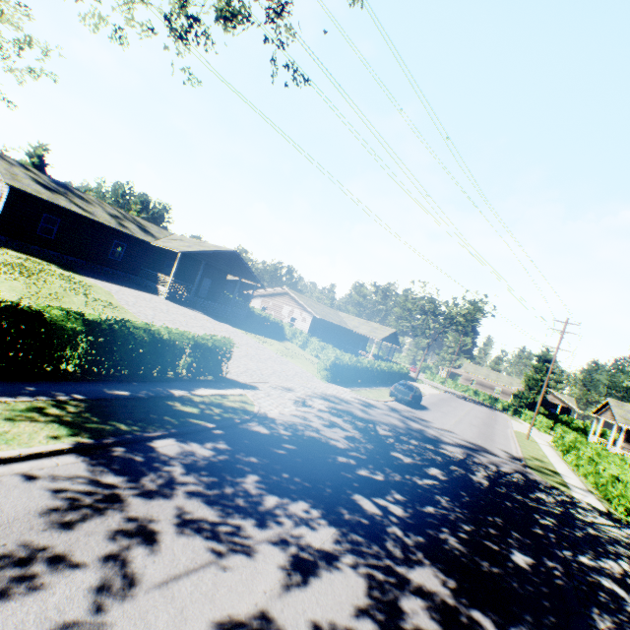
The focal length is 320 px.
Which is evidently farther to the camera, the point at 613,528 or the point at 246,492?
the point at 613,528

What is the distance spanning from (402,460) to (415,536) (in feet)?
16.2

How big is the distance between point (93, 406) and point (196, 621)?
5868 mm

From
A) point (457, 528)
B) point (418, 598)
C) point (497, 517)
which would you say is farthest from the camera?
point (497, 517)

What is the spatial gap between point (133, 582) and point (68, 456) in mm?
3083

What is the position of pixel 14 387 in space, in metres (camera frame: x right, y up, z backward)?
(-7.07, -1.70, -7.41)

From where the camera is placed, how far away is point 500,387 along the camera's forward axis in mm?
68000

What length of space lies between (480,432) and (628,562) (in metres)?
15.2

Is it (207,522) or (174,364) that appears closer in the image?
(207,522)

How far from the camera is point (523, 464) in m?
18.5

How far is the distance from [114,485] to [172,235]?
34.4 metres

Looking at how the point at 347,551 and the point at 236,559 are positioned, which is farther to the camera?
the point at 347,551

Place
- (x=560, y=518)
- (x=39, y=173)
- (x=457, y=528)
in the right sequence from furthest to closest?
1. (x=39, y=173)
2. (x=560, y=518)
3. (x=457, y=528)

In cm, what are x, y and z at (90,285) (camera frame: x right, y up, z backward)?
(-1405, 181, -1967)

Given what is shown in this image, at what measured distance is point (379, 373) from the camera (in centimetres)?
3139

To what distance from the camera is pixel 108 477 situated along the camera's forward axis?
5.72 meters

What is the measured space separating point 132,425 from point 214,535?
368 cm

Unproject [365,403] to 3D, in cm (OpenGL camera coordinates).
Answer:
(325, -565, -2020)

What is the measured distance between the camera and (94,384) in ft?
29.7

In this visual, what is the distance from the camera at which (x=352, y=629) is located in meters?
4.45

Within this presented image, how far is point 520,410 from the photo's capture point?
164 ft

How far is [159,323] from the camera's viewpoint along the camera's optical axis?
62.2ft

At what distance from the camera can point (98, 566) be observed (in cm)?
407
